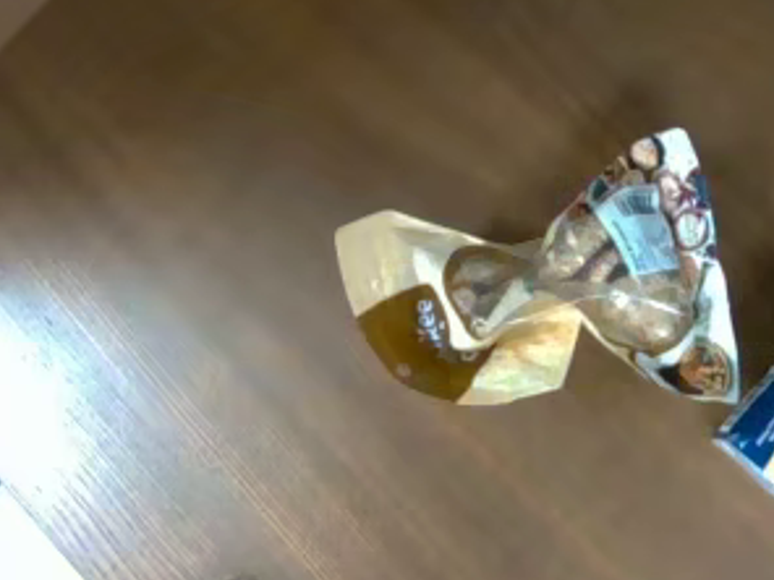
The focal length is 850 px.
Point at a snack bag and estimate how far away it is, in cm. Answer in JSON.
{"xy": [474, 306], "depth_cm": 44.3}
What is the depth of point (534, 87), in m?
0.515
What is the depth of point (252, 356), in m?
0.502
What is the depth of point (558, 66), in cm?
51.5
